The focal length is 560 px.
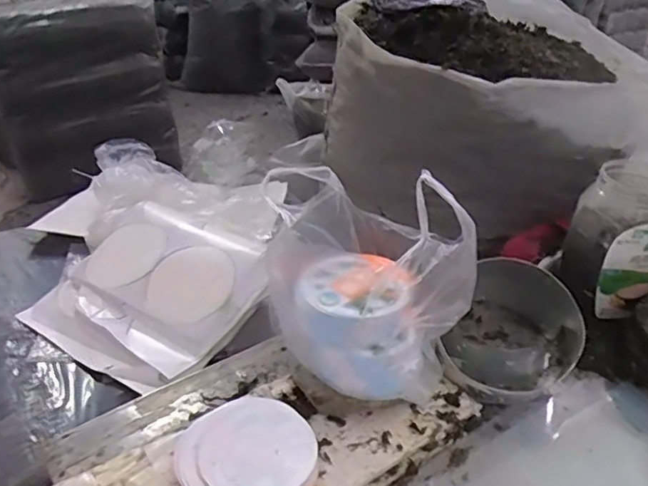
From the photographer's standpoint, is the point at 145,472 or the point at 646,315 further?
the point at 646,315

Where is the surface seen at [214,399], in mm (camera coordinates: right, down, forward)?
(-139, 197, 699)

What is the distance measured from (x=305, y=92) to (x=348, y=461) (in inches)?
55.81

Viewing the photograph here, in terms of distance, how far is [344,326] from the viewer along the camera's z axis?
0.592 metres

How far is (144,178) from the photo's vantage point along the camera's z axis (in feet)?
3.988

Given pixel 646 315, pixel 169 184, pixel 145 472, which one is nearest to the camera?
pixel 145 472

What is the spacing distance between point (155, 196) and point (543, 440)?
0.856m

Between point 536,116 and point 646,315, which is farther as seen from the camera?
point 536,116

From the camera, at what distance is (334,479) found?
1.892 feet

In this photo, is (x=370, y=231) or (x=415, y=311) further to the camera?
(x=370, y=231)

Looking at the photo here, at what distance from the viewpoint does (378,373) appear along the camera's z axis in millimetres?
620

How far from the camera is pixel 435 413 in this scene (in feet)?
2.181

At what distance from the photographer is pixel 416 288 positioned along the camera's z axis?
1.871ft

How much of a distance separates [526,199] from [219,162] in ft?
2.293

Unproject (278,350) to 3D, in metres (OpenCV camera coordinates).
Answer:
(-0.064, 0.152, 0.781)

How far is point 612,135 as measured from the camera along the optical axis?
0.934 meters

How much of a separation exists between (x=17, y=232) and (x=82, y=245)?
0.680ft

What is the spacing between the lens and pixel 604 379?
2.512ft

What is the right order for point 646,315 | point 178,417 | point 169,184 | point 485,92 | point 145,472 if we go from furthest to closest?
point 169,184 → point 485,92 → point 646,315 → point 178,417 → point 145,472

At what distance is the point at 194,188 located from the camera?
1284mm

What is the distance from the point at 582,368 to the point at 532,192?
1.156ft

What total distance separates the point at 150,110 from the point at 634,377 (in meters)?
2.312

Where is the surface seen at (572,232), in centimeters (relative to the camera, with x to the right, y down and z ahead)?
(37.8, -1.6, 85.8)
